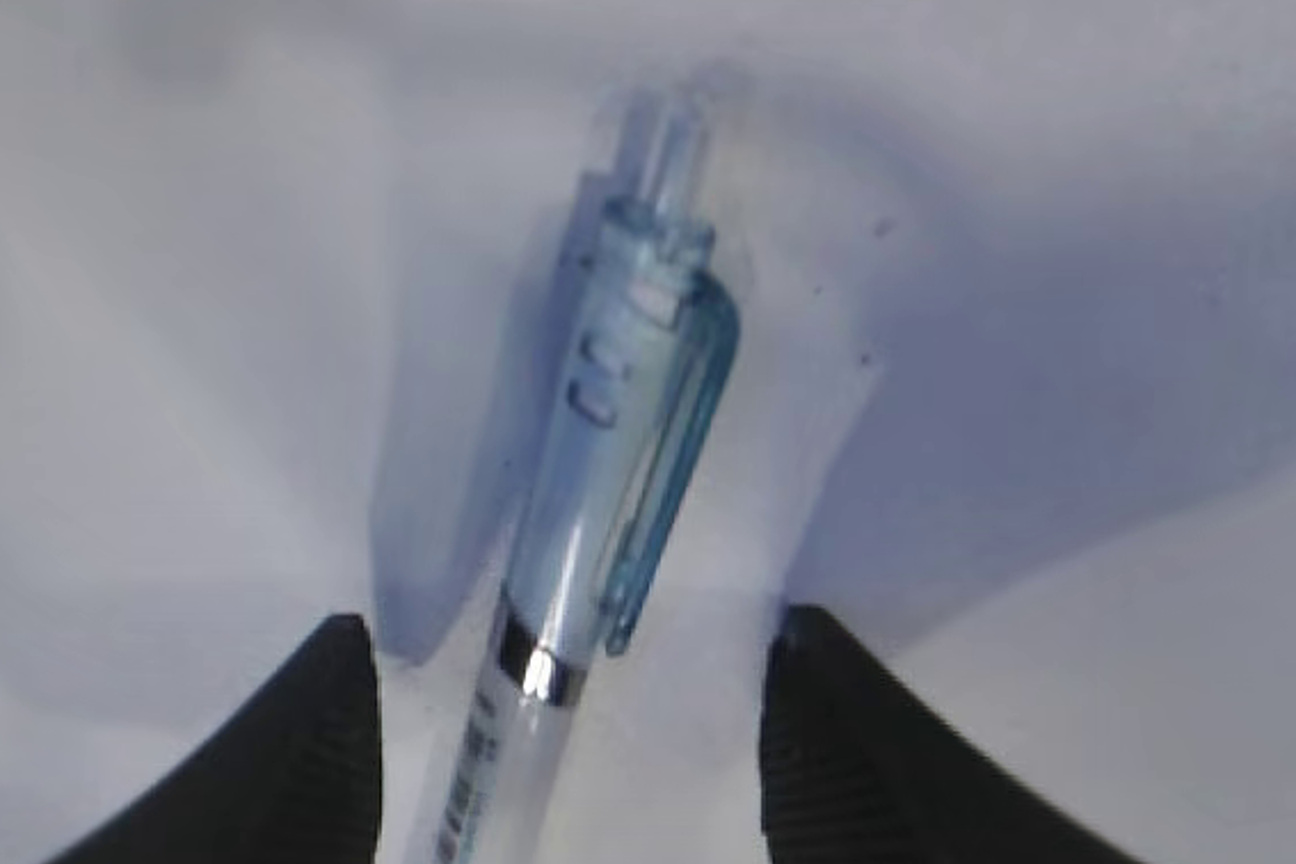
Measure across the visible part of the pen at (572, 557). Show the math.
Actual span ~ 1.4 cm
Edges: (516, 542), (651, 578)
Apparent span = sqrt((651 - 516)**2 + (578 - 542)**2) = 140 px
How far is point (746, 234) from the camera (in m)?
0.104
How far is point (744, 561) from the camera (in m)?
0.117
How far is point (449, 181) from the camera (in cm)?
10.6
